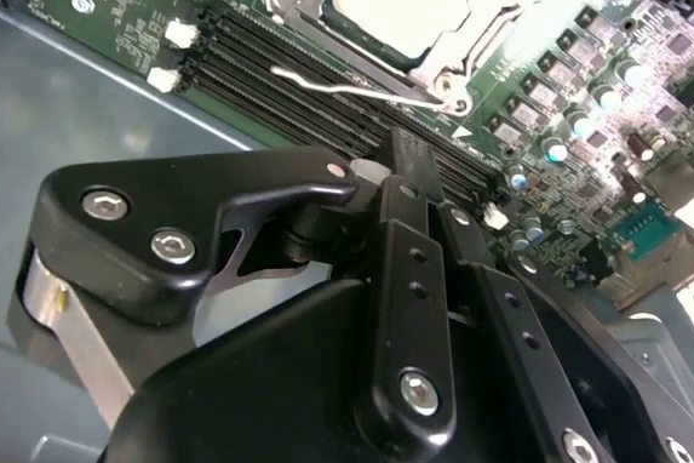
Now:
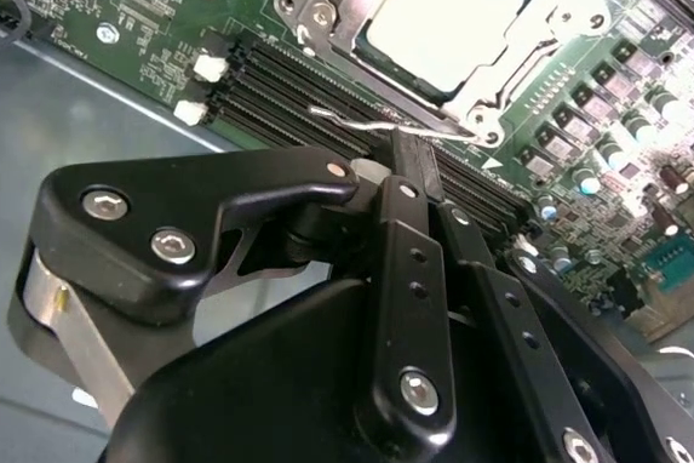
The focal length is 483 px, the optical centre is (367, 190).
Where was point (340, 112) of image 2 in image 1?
[310, 79]
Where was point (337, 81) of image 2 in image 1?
[307, 50]
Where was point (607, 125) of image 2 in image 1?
[573, 92]
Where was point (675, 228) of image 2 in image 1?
[642, 196]
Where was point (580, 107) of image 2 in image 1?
[545, 73]
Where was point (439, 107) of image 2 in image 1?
[406, 74]
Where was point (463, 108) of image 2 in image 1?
[430, 75]
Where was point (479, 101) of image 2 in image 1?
[445, 67]
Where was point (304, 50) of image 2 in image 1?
[273, 17]
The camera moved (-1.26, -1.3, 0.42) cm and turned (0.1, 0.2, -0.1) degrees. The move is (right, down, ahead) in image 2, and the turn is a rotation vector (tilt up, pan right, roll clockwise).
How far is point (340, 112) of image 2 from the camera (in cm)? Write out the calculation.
Same point in image 1: (310, 79)
Lens distortion: small
Corrected for the turn = (310, 79) rotated by (-0.1, -0.2, 0.1) degrees = (309, 80)
Disparity in y = 80 - 112 = -32 px
Pixels from centre = 80 - 190 = -110 px
Depth = (focal length * move down - pixels from centre * move ahead) / disparity = (483 * (-1.3) - (-110) * 0.42) / (-32) = (-627.9 - (-46.2)) / (-32) = -581.7 / (-32) = 18.2 cm
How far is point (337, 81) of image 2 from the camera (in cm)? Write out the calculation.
Same point in image 1: (307, 50)
Lens distortion: small
Corrected for the turn = (307, 50) rotated by (-0.1, -0.2, 0.1) degrees = (306, 51)
Disparity in x = 306 - 337 = -31 px
Pixels from centre = 306 - 367 = -61 px
Depth = (focal length * move right - pixels from centre * move ahead) / disparity = (483 * (-1.26) - (-61) * 0.42) / (-31) = (-608.58 - (-25.62)) / (-31) = -582.96 / (-31) = 18.8 cm
